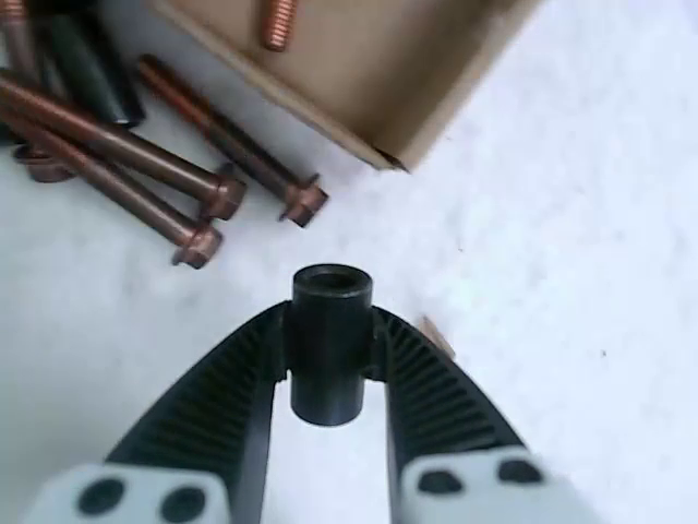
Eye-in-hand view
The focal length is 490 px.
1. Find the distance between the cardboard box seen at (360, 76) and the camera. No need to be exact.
17 centimetres
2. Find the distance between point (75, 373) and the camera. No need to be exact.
19 centimetres
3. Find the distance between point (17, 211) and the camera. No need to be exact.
18 centimetres
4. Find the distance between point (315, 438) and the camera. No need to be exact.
20 centimetres
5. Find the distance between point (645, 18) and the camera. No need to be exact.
17 centimetres
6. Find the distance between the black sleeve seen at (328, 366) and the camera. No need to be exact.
12 centimetres
